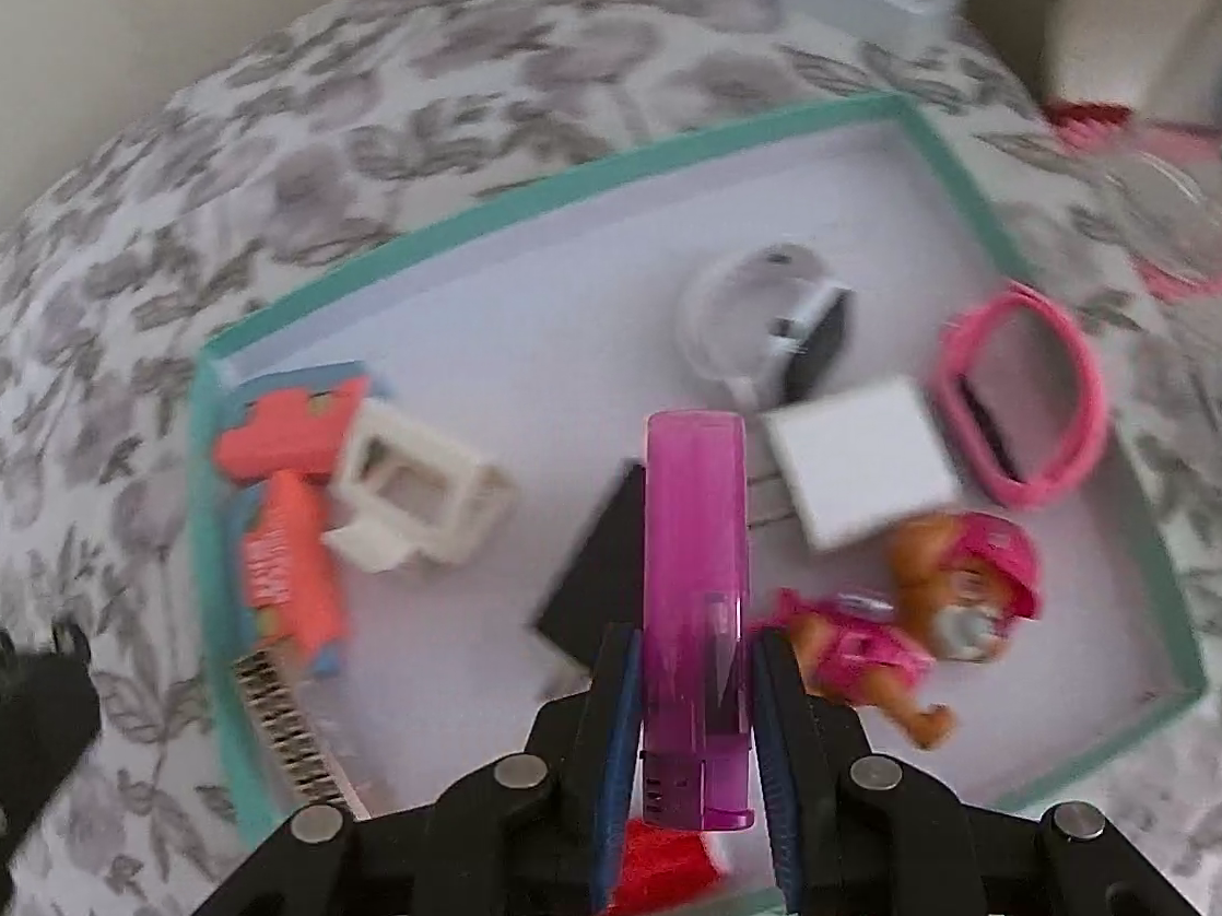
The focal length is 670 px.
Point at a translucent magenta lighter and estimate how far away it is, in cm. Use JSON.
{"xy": [697, 514], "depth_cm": 12.6}
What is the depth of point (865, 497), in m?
0.173
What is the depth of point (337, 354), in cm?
23.7
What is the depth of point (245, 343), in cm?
22.4
